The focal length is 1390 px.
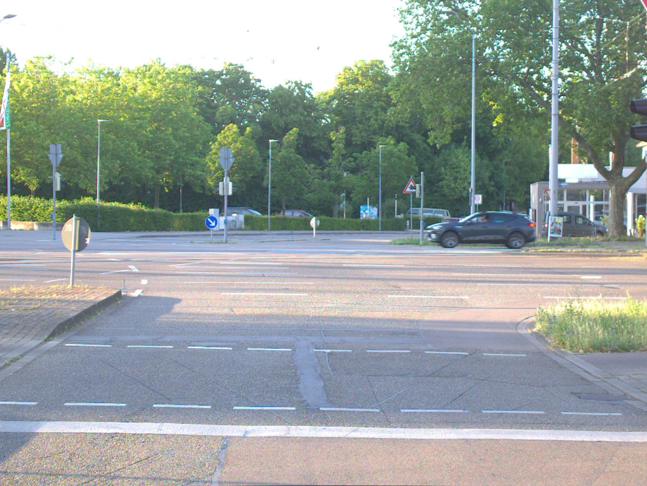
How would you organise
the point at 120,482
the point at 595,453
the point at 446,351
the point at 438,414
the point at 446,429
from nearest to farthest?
the point at 120,482, the point at 595,453, the point at 446,429, the point at 438,414, the point at 446,351

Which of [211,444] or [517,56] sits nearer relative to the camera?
[211,444]

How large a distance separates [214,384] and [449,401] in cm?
224

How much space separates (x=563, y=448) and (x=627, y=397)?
3.75 meters

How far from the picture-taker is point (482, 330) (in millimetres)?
19173

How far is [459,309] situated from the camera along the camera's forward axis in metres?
22.9

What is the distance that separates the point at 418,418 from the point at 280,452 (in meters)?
1.98

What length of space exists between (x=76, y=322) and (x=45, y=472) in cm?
923

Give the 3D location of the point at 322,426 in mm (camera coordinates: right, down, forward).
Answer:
(-5, 1383, 10534)

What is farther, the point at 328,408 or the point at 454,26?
the point at 454,26

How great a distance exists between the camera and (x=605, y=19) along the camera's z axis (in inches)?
2735

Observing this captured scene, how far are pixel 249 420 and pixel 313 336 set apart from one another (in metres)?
6.78

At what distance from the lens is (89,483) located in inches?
319

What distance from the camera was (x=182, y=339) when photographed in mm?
16676

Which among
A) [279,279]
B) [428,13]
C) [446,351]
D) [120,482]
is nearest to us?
[120,482]

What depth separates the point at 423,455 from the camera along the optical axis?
30.6 feet

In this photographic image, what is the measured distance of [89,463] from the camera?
874 cm

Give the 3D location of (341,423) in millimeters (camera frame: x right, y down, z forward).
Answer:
(143, 1389, 10763)

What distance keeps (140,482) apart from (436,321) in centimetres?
1261

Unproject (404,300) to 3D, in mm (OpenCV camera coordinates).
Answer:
(1428, 1010, 24386)

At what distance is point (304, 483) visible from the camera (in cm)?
830

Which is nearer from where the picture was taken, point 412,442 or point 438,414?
point 412,442

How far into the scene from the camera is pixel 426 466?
29.3 feet
